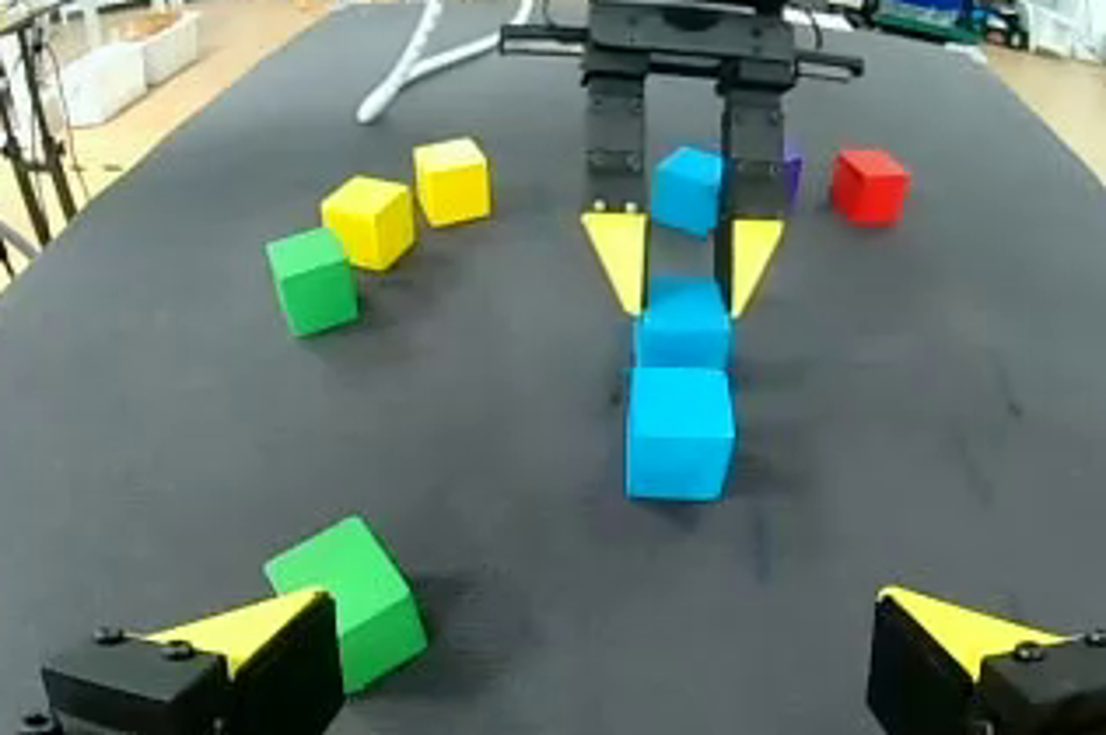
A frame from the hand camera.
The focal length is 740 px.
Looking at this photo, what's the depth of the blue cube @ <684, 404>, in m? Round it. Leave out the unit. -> 0.22
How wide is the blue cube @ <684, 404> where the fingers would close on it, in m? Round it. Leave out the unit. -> 0.03
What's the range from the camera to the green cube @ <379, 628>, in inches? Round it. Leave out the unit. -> 6
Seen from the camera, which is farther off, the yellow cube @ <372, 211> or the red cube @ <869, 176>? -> red cube
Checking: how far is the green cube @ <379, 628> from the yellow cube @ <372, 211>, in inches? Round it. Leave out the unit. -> 8
